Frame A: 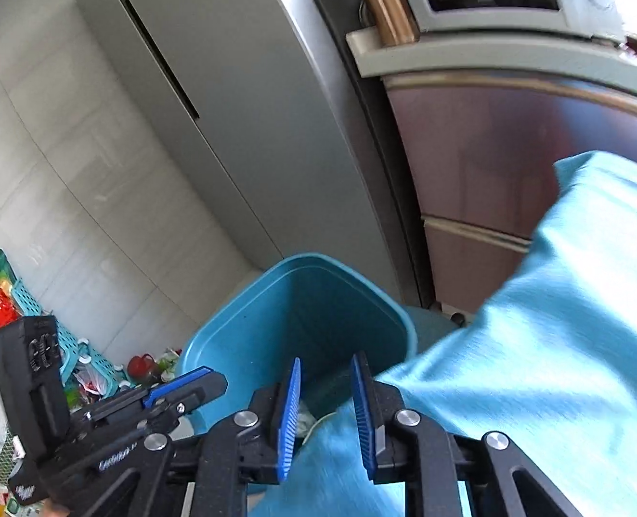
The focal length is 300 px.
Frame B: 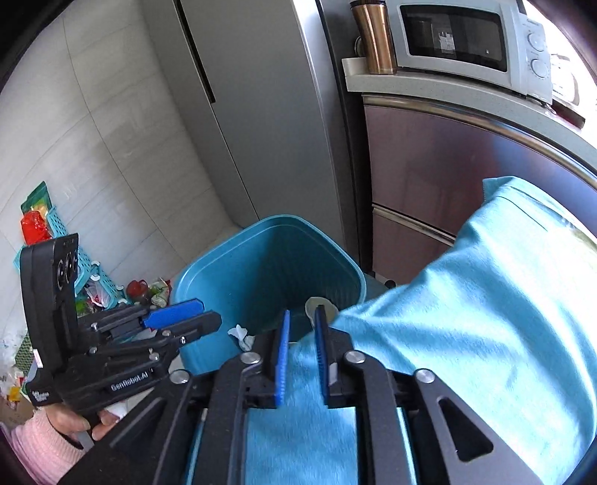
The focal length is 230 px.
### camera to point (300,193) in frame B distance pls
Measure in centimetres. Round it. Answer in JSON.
{"answer_cm": 70}

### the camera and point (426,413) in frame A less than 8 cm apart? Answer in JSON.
{"answer": false}

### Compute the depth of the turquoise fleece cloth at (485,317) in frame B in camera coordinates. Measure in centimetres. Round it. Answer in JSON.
{"answer_cm": 10}

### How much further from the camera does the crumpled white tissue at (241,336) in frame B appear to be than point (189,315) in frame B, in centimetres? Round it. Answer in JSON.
{"answer_cm": 14}

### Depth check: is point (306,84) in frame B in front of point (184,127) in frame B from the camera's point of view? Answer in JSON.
{"answer": true}

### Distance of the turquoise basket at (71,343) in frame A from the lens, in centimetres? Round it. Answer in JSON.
{"answer_cm": 82}

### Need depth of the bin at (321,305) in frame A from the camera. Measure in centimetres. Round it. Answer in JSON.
{"answer_cm": 34}

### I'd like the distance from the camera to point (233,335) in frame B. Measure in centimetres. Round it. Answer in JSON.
{"answer_cm": 33}

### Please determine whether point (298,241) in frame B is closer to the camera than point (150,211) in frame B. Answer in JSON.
{"answer": true}

